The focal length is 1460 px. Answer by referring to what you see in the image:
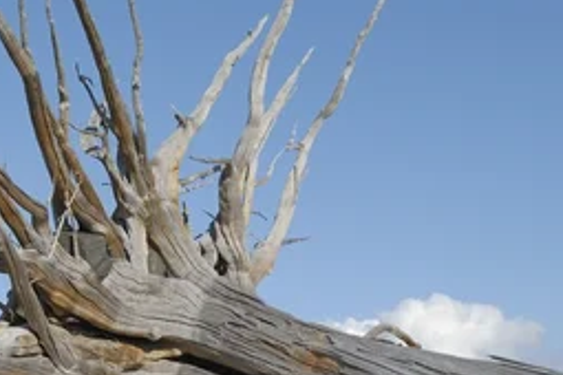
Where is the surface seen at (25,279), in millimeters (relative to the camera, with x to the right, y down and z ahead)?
(-1264, 450, 7126)

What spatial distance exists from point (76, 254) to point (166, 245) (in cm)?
51

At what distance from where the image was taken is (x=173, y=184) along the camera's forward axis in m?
8.54

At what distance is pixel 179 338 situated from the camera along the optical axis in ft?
25.5

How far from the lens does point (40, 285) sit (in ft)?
24.7

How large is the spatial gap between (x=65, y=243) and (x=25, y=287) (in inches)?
45.4

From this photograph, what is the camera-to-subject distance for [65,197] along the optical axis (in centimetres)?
801

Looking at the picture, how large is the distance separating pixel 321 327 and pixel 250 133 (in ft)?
4.99

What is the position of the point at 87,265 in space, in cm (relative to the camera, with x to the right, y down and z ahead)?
(-103, 42, 771)

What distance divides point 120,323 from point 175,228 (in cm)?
74

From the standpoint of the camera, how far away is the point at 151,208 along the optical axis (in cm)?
815

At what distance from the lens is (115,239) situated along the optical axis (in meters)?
8.08

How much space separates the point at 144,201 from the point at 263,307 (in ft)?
3.06

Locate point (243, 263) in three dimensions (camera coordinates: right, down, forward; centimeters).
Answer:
(-22, 44, 850)

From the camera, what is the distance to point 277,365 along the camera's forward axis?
7.59m

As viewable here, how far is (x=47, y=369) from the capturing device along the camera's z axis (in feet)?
24.0

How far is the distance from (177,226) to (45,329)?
126cm

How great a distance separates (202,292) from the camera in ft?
26.2
